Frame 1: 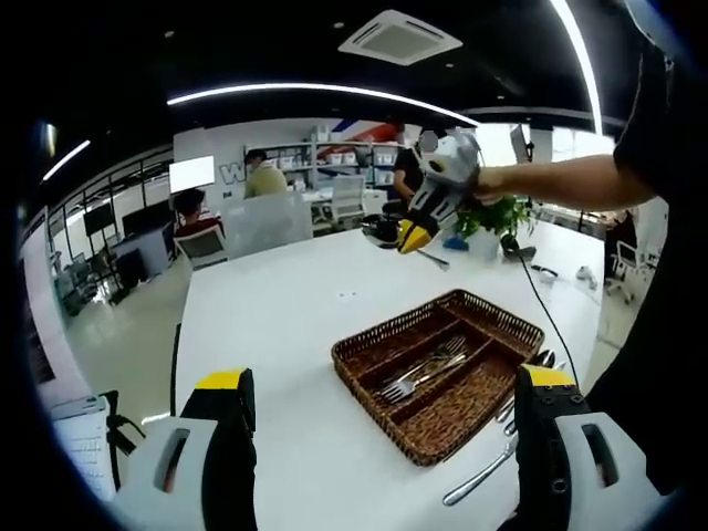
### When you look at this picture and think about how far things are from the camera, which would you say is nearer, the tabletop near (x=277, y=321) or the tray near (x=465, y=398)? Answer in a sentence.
Of the two, the tabletop near (x=277, y=321) and the tray near (x=465, y=398), the one nearest the camera is the tray.

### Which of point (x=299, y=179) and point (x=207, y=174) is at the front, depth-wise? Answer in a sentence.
Looking at point (x=299, y=179) and point (x=207, y=174), what sits nearer the lens is point (x=207, y=174).

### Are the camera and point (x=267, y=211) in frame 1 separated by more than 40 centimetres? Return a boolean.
true

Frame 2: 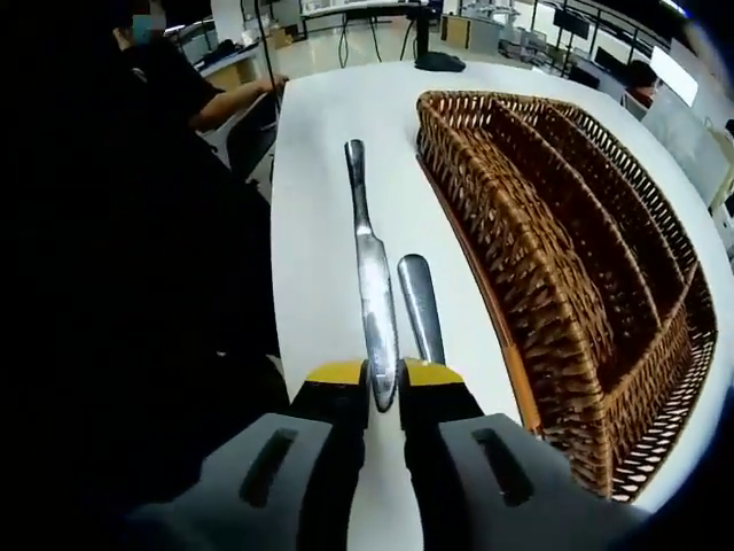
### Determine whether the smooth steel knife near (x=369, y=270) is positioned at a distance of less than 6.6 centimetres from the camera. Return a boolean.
false

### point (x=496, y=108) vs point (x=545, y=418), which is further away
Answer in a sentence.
Between point (x=545, y=418) and point (x=496, y=108), the one that lies farther from the camera is point (x=496, y=108).

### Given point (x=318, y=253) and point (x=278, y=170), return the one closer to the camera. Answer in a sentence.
Between point (x=318, y=253) and point (x=278, y=170), the lens is nearest to point (x=318, y=253).

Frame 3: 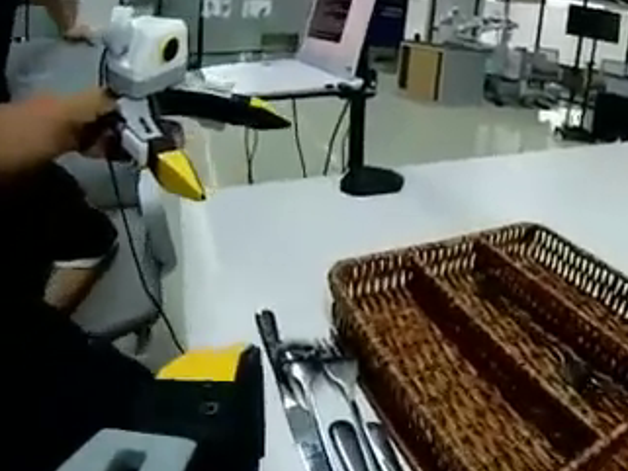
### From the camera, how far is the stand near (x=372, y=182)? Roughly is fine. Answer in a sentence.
The stand near (x=372, y=182) has a depth from the camera of 64 centimetres.

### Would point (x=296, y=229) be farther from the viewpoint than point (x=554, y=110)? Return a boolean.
false

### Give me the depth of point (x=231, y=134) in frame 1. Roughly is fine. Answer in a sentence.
In camera coordinates, point (x=231, y=134) in frame 1 has a depth of 333 centimetres.

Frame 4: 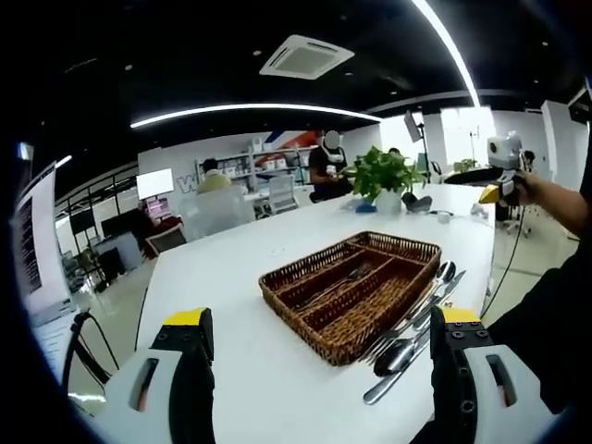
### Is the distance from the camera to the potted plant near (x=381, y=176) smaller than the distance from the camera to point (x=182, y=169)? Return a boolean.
true

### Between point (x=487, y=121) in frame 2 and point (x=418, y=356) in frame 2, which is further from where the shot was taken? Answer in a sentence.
Ranking point (x=418, y=356) in frame 2 and point (x=487, y=121) in frame 2 by depth, the farther comes out as point (x=487, y=121) in frame 2.

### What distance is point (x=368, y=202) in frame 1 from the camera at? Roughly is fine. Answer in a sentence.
Point (x=368, y=202) in frame 1 sits 296 centimetres from the camera.

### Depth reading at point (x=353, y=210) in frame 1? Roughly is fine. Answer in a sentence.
Looking through the camera, point (x=353, y=210) in frame 1 is about 285 centimetres away.

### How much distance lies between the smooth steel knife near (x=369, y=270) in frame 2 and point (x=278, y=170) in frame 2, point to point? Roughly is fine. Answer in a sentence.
The segment joining the smooth steel knife near (x=369, y=270) in frame 2 and point (x=278, y=170) in frame 2 has a length of 14 centimetres.

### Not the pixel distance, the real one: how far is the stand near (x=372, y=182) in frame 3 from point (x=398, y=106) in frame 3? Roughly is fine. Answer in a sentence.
Point (x=398, y=106) in frame 3 lies at a distance from the stand near (x=372, y=182) in frame 3 of about 442 centimetres.

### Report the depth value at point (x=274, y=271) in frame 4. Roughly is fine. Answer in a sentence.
The distance from the camera to point (x=274, y=271) in frame 4 is 41 centimetres.

